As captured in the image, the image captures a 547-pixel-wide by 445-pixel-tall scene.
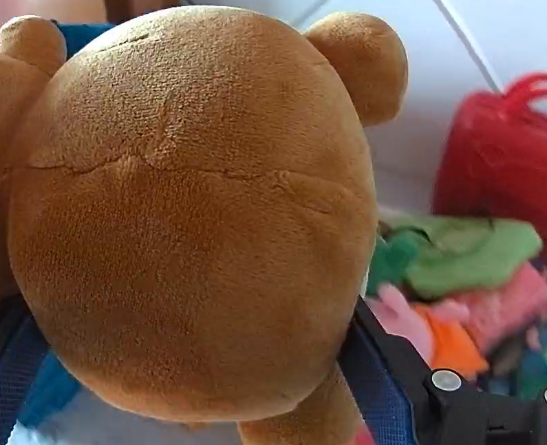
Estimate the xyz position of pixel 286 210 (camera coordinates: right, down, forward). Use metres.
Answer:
(0.003, -0.002, 0.085)

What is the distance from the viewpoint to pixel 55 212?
0.080 m

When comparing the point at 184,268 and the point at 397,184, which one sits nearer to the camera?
the point at 184,268

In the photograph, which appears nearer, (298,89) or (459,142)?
(298,89)

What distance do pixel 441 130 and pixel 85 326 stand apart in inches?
30.72

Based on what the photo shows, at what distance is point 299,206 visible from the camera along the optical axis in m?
0.087

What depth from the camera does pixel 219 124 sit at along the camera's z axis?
0.083m

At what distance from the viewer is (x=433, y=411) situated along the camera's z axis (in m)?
0.080

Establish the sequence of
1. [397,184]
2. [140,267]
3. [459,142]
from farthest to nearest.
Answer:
[397,184], [459,142], [140,267]

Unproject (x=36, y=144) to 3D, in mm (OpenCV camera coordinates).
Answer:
(-54, -17, 85)

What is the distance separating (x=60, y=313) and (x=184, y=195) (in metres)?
0.039

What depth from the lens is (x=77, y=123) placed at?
3.30 inches

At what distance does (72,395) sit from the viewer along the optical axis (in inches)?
16.77

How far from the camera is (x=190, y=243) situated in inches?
3.17

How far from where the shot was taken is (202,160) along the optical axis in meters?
0.081

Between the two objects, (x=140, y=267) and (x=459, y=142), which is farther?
(x=459, y=142)

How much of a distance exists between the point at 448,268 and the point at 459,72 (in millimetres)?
373

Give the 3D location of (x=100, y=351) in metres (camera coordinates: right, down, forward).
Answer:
(-0.036, 0.029, 0.083)

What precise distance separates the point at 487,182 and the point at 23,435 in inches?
28.12

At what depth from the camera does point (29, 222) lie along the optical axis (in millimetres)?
81

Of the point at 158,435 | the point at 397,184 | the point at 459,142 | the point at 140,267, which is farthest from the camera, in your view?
the point at 397,184

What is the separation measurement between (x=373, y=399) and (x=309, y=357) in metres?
0.021

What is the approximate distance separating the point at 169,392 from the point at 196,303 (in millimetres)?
23
